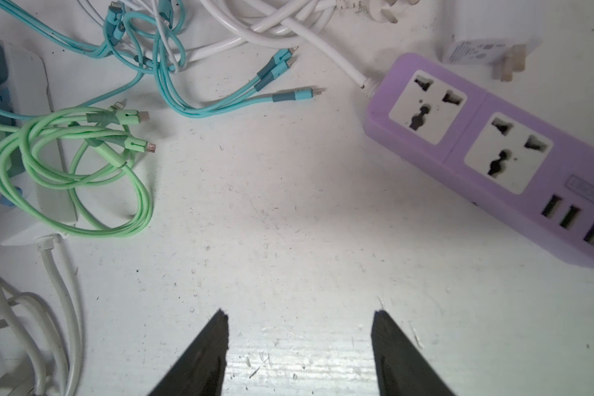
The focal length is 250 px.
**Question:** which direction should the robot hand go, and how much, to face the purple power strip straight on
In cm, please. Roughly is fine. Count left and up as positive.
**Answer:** [-12, 3]

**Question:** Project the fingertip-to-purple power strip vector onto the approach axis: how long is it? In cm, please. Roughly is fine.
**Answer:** 6

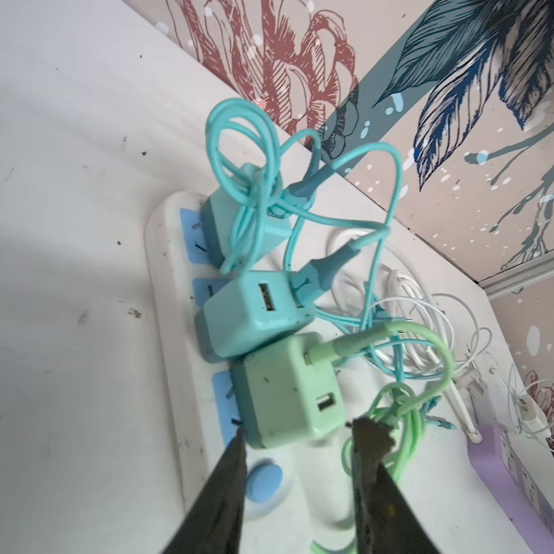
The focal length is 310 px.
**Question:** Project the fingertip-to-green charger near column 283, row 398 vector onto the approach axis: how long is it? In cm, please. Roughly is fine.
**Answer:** 4

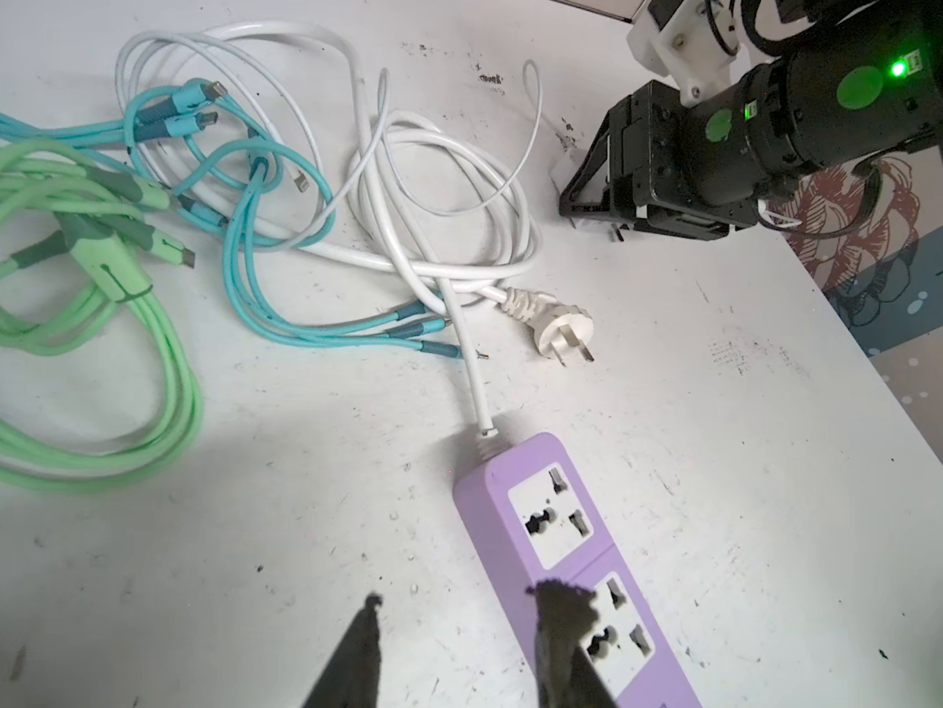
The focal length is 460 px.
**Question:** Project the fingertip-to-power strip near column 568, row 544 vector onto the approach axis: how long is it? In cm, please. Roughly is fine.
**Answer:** 8

